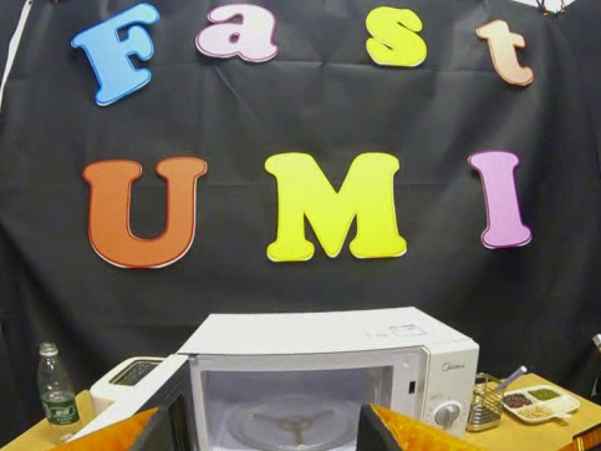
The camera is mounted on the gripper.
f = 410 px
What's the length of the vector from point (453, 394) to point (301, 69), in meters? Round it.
0.92

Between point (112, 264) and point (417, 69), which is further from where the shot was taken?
point (417, 69)

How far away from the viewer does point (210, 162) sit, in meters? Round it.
0.94

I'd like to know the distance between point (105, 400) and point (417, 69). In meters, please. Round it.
1.15

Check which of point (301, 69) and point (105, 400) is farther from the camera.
point (301, 69)

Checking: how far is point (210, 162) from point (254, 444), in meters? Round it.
0.71

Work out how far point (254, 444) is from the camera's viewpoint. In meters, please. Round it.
0.52

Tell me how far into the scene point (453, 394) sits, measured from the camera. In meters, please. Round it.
0.45

